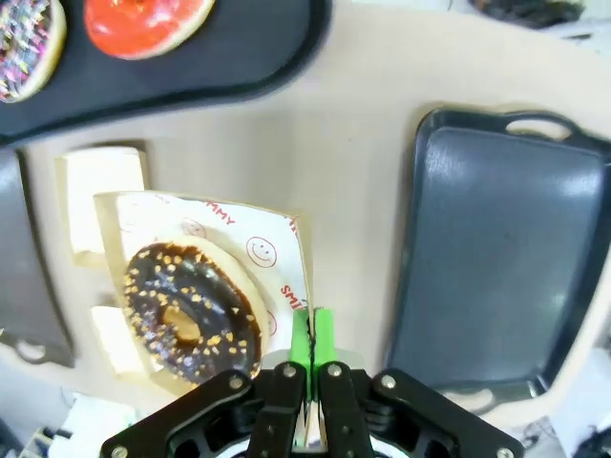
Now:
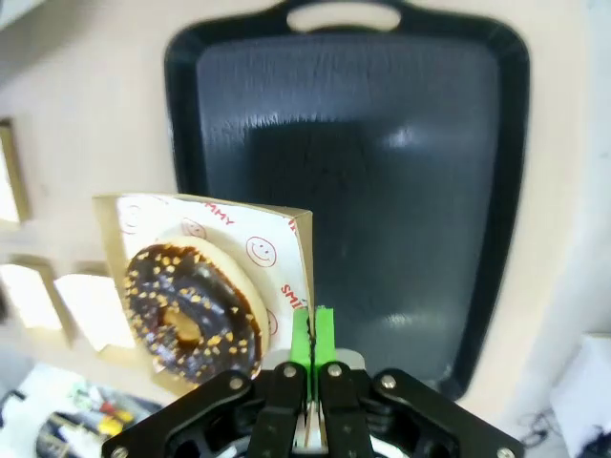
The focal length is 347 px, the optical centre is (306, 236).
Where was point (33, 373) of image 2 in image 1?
[75, 408]
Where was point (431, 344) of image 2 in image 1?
[534, 352]
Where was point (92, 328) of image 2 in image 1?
hidden
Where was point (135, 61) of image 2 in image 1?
[357, 114]
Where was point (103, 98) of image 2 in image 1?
[311, 143]
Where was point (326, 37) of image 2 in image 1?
[522, 135]
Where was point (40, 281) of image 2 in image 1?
hidden
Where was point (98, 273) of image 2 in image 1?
hidden
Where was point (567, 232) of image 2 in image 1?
out of view
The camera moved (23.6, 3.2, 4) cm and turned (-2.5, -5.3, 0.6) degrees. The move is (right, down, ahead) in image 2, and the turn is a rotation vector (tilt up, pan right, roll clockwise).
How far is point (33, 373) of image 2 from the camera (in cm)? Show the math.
Same point in image 1: (75, 408)
Lens distortion: too large to triangulate
Depth by eye ≈ 65.8 cm
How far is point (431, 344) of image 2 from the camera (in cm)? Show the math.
Same point in image 1: (534, 352)
Lens distortion: too large to triangulate
Depth by eye ≈ 34.4 cm
